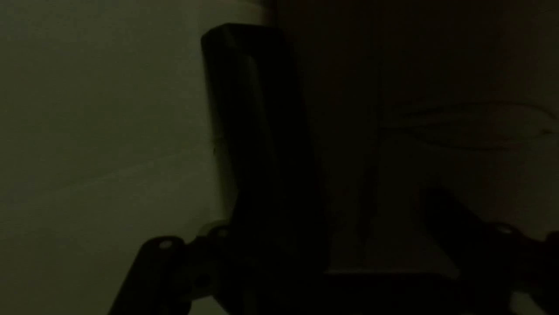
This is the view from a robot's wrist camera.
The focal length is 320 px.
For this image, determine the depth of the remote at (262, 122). Depth: 18.4 cm.
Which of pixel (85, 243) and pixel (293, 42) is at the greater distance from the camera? It would be pixel (293, 42).
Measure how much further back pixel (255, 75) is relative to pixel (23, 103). Roughly 5.5 cm.
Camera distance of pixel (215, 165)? Close to 20.9 cm.
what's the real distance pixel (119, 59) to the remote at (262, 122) They're about 7.8 cm apart.
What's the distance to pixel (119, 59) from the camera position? Estimated at 15.2 cm.
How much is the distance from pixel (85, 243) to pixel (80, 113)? ~6.3 cm
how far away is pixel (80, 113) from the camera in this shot The depth is 14.3 cm.
